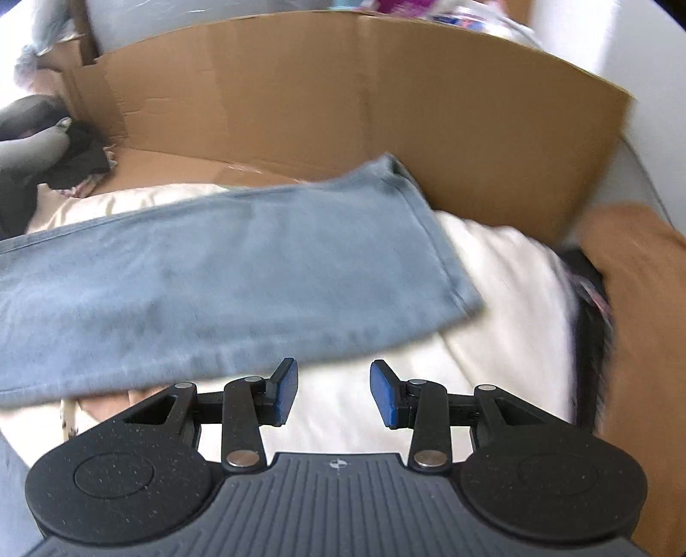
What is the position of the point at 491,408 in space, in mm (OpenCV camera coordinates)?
(41, 31, 75)

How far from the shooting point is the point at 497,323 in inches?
9.81

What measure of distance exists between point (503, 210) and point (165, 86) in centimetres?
53.5

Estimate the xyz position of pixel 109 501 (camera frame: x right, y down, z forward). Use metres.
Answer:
(-0.040, 0.037, 0.036)

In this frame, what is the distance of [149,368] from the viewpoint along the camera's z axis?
23.2 centimetres

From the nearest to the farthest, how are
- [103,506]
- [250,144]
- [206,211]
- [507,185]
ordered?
[103,506] → [507,185] → [206,211] → [250,144]

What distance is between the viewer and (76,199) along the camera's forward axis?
37.7cm

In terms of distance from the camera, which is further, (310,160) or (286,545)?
(310,160)

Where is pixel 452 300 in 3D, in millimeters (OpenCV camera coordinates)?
(94, 7, 254)

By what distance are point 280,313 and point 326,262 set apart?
67 mm

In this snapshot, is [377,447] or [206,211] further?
[206,211]

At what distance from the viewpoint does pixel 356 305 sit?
267 mm

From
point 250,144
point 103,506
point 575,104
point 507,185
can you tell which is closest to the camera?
point 103,506

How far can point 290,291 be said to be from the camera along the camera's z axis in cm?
27.6

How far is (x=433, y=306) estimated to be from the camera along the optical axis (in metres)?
0.26

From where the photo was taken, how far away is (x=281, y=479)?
0.05 meters

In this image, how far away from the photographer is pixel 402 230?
30.8cm

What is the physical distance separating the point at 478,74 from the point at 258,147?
12.42 inches

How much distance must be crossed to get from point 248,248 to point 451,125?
23.1 centimetres

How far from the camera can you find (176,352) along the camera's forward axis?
0.792 ft

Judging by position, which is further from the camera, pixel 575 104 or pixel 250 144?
pixel 250 144

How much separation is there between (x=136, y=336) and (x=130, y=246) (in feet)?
0.40

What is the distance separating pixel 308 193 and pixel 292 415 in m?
0.24
